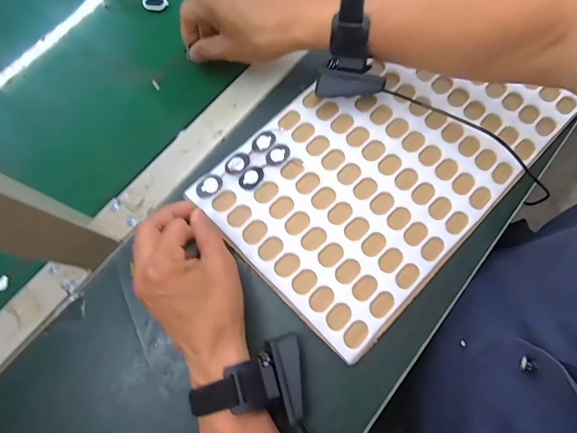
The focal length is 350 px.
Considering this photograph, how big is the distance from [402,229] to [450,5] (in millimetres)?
199

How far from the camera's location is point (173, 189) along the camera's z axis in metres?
0.382

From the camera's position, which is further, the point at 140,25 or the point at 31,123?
the point at 140,25

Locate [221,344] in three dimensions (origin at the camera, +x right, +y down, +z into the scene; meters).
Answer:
(-0.053, 0.101, 0.275)

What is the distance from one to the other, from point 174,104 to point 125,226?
0.155m

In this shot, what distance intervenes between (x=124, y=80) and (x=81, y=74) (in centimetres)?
5.2

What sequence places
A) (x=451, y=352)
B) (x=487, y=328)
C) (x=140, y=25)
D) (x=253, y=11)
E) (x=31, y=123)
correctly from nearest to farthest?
(x=487, y=328), (x=451, y=352), (x=253, y=11), (x=31, y=123), (x=140, y=25)

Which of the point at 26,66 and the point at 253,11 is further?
the point at 26,66

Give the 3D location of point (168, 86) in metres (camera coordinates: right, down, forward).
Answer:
(-0.144, -0.156, 0.420)

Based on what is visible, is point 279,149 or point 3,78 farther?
point 3,78

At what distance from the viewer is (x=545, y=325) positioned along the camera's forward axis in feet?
0.705

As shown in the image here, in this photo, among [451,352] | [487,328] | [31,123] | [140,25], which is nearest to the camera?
[487,328]

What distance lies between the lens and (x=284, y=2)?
0.336m

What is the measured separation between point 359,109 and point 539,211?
1.003m

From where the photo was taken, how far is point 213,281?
284mm

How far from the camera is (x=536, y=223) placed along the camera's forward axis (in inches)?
41.96

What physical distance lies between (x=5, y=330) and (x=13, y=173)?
159mm

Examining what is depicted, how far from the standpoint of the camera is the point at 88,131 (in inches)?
15.47

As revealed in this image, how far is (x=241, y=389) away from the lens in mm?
266

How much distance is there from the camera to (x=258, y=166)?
0.375m

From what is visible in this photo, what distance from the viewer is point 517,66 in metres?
0.302

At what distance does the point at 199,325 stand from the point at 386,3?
31.2cm

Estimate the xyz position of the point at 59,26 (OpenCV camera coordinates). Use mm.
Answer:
(-294, -245, 449)
